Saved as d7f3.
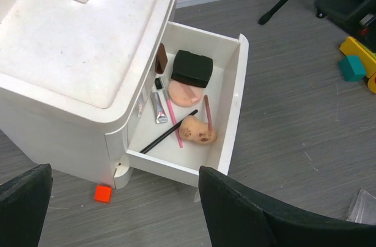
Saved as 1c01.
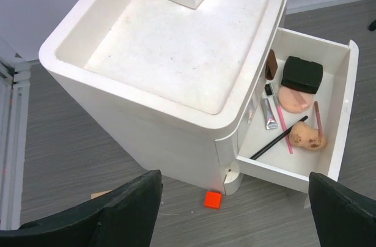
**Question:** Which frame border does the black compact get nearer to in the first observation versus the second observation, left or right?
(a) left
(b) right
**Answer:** (a) left

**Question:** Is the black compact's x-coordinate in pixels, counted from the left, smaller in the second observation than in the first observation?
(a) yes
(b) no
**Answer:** (b) no

